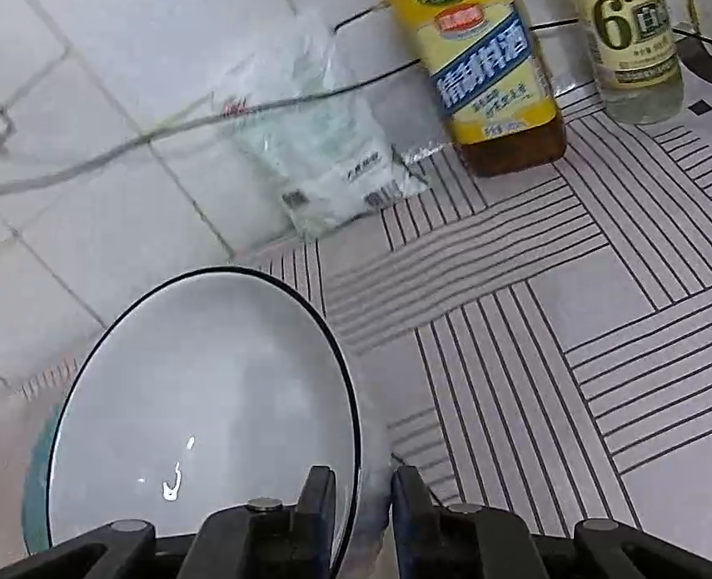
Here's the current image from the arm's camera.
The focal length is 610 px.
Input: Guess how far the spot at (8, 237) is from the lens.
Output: 480 mm.
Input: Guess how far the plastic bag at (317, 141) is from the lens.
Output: 418 mm.
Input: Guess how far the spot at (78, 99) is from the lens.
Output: 418 mm.
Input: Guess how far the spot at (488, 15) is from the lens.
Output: 346 mm.
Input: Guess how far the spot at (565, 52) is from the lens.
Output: 440 mm.
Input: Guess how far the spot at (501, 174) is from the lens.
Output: 433 mm.
